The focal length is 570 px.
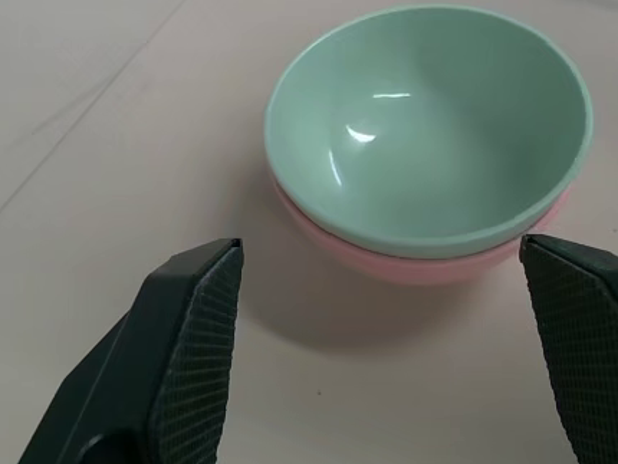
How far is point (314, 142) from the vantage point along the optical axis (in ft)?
0.871

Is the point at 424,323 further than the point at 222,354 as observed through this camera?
Yes

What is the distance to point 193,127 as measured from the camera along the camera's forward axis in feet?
1.071

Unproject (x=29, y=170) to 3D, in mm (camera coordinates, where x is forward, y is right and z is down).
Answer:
(323, -158, -35)

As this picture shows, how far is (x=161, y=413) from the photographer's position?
2.44 inches

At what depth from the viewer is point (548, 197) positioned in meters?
0.196

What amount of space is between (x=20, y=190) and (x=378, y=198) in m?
0.197

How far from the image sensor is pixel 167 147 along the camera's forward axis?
1.052 feet

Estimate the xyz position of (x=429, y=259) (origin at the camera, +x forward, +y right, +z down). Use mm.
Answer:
(203, 43, 10)

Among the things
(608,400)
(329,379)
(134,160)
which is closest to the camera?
(608,400)

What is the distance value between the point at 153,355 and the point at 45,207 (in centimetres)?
27.3

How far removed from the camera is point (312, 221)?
21.9 centimetres

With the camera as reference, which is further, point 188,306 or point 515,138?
point 515,138

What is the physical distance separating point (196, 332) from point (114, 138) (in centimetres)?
28.1

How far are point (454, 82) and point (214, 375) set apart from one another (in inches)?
9.11

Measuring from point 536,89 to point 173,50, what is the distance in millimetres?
232

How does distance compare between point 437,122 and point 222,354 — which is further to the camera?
point 437,122

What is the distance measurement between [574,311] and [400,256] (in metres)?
0.124

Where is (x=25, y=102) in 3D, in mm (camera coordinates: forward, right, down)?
(355, -177, -81)

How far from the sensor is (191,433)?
2.82 inches

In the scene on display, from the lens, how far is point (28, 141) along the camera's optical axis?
0.336 metres

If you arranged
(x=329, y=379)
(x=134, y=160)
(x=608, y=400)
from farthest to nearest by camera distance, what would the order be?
(x=134, y=160), (x=329, y=379), (x=608, y=400)

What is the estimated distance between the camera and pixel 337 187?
0.272 metres
